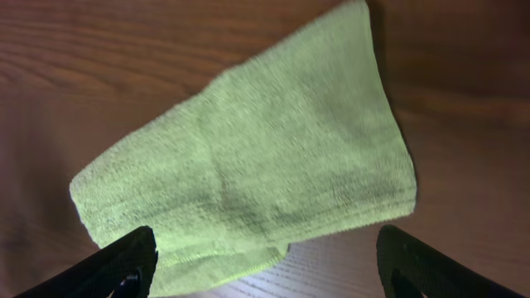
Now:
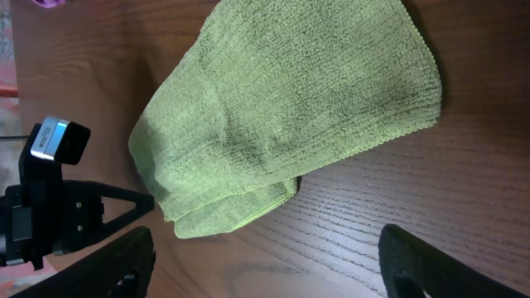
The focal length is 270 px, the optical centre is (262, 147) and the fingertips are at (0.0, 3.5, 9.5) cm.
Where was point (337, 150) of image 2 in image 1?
[339, 226]
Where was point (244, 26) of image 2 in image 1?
[260, 102]
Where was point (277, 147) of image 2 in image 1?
[282, 218]
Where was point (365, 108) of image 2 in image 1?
[364, 195]
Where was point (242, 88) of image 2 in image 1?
[243, 155]
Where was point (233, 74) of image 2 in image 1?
[236, 140]
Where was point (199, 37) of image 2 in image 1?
[201, 97]
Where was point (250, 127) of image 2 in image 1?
[248, 192]
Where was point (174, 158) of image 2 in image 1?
[145, 213]
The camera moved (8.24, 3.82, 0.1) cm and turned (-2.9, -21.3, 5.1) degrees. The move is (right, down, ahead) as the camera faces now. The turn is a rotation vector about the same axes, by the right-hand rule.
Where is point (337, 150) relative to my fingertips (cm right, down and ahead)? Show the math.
Same point in image 1: (339, 226)
Lens distortion: small
Without the rotation = (339, 226) rotated by (2.9, 21.3, -5.1) degrees = (473, 213)
Parallax in x = 473 − 337 = 136 px
Pixels from centre = 473 − 262 = 211 px
Depth = (focal length × move right − pixels from centre × move ahead) / parallax = (270 × 8.24 − 211 × 0.1) / 136 = (2224.8 − 21.1) / 136 = 2203.7 / 136 = 16.2 cm
Right of the camera = (x − centre x) × depth / focal length = (337 − 262) × 16.2 / 270 = 4.5 cm
Down from the camera = (y − centre y) × depth / focal length = (150 − 147) × 16.2 / 270 = 0.2 cm
From the fingertips = (right, down, depth) − fingertips = (4.5, 0.2, 16.2) − (0.0, 3.5, 9.5) = (4.5, -3.3, 6.7) cm
Between the fingers? no
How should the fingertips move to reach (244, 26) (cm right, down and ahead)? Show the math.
Same point in image 1: (260, 102)
Lens distortion: small
Without the rotation = (260, 102) rotated by (2.9, 21.3, -5.1) degrees = (360, 80)
Parallax in x = 360 − 244 = 116 px
Pixels from centre = 360 − 262 = 98 px
Depth = (focal length × move right − pixels from centre × move ahead) / parallax = (270 × 8.24 − 98 × 0.1) / 116 = (2224.8 − 9.8) / 116 = 2215 / 116 = 19.1 cm
Right of the camera = (x − centre x) × depth / focal length = (244 − 262) × 19.1 / 270 = -1.3 cm
Down from the camera = (y − centre y) × depth / focal length = (26 − 147) × 19.1 / 270 = -8.6 cm
From the fingertips = (right, down, depth) − fingertips = (-1.3, -8.6, 19.1) − (0.0, 3.5, 9.5) = (-1.3, -12.1, 9.6) cm
Between the fingers? no
